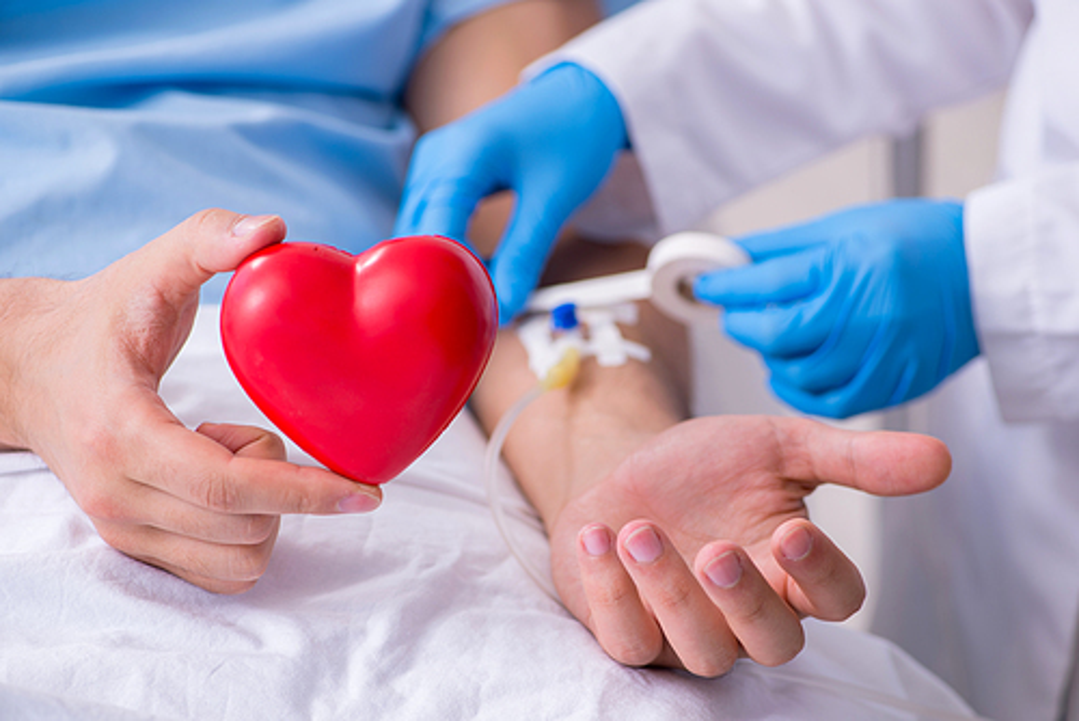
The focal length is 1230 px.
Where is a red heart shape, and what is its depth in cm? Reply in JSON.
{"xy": [361, 346], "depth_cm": 39.1}
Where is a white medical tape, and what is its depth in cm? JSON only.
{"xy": [654, 279], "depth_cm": 56.7}
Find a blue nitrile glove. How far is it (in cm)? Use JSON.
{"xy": [853, 305], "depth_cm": 56.4}
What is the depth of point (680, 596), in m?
0.401
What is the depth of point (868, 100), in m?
0.669
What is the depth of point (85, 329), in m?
0.408
